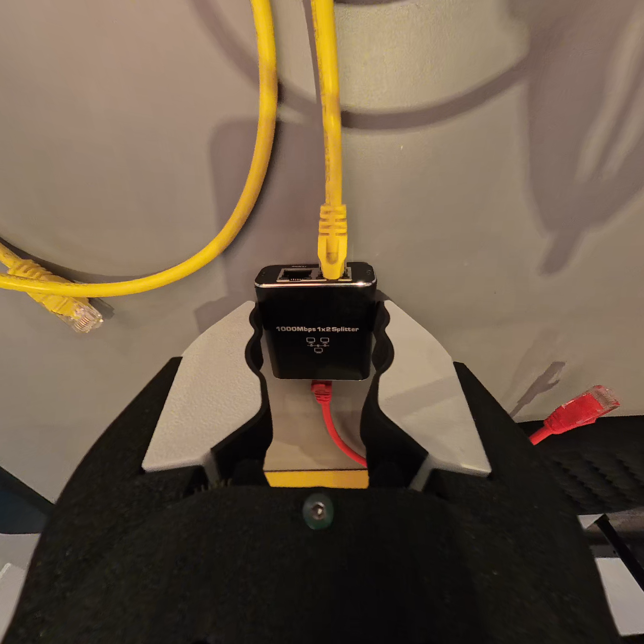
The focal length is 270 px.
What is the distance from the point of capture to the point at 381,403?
0.07 meters

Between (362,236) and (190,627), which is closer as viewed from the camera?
(190,627)

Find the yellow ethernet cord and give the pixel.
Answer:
(330, 139)

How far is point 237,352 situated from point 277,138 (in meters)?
0.08

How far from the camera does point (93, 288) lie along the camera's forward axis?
4.94 inches

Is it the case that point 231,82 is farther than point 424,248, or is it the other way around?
point 424,248

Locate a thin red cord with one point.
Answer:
[331,425]

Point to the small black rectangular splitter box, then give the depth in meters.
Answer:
(316, 327), 0.127 meters

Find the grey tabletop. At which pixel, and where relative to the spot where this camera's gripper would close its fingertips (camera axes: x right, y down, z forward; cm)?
(488, 209), offset (7.3, -4.0, -2.7)

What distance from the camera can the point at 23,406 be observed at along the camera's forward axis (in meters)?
0.19

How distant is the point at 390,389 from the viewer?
79 mm

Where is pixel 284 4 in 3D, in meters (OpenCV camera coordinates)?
(-0.012, -0.098, 0.083)

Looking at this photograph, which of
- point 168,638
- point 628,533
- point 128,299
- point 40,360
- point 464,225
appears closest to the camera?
point 168,638

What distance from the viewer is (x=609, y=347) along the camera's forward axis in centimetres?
16.1

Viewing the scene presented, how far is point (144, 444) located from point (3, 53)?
0.442 ft

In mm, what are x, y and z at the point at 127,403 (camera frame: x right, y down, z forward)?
(-135, 56, 188)

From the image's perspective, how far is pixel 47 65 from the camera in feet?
0.30

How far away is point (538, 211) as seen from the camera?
0.385 ft

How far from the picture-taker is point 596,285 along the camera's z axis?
13.8 centimetres

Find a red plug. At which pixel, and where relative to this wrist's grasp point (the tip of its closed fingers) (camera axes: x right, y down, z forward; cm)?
(585, 408), offset (14.3, 5.5, 0.1)

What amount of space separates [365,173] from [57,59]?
110 mm

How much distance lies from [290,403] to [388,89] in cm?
17.4
